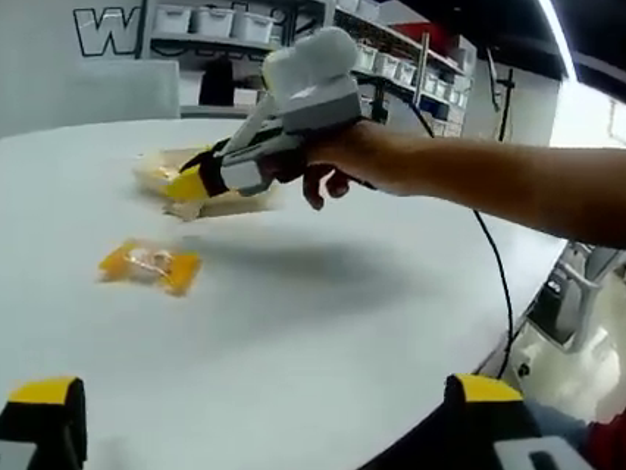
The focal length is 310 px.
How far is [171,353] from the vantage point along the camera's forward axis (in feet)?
0.526

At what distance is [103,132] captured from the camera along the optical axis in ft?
2.355

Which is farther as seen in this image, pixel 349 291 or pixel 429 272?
pixel 429 272

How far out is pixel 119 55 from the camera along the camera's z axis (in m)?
1.851

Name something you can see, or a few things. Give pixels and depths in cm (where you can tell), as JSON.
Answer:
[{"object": "yellow food packet", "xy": [150, 266], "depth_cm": 20.7}, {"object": "shallow beige container", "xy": [156, 165]}, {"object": "white round table", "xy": [271, 332], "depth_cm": 19.7}, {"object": "cable", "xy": [500, 265]}]

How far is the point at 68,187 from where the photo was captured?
0.342m

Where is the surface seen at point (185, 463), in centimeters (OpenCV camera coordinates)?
(-5.3, 10.4, 10.4)

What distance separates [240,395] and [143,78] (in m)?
1.226

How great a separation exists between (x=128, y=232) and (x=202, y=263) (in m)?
0.093

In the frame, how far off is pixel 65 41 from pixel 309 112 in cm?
266.0

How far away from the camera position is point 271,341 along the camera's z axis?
0.190m

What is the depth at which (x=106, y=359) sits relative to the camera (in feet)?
0.460

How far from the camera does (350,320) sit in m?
0.224

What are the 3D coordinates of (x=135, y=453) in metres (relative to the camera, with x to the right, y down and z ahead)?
(-0.077, 0.102, 0.099)

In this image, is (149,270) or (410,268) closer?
(149,270)

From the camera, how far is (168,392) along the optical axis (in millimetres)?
136

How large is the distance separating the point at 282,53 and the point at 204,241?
18.4 centimetres

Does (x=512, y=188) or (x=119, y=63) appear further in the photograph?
(x=119, y=63)
